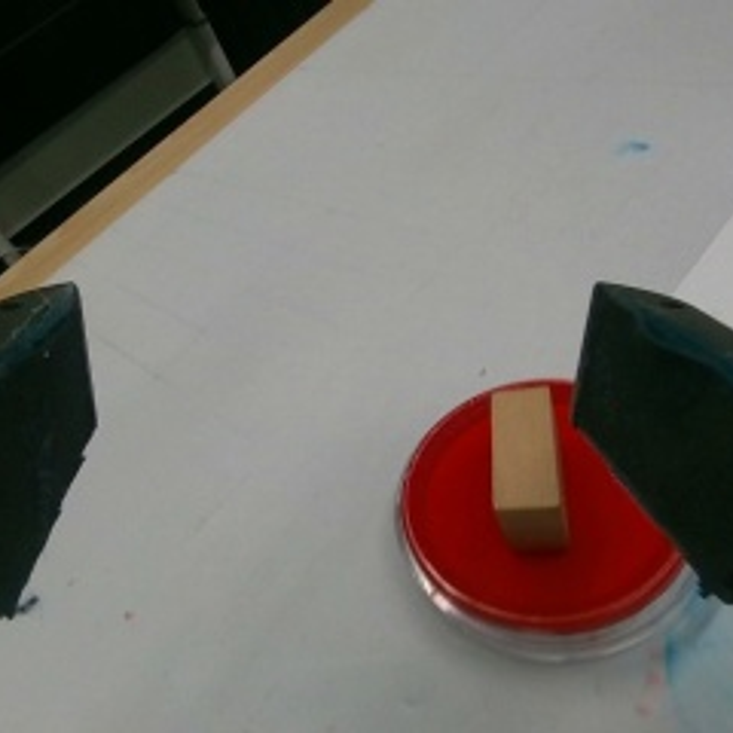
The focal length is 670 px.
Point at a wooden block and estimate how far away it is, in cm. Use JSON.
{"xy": [526, 450], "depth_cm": 16.3}
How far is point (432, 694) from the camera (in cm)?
16.9
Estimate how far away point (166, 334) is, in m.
0.321
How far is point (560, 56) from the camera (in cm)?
34.5
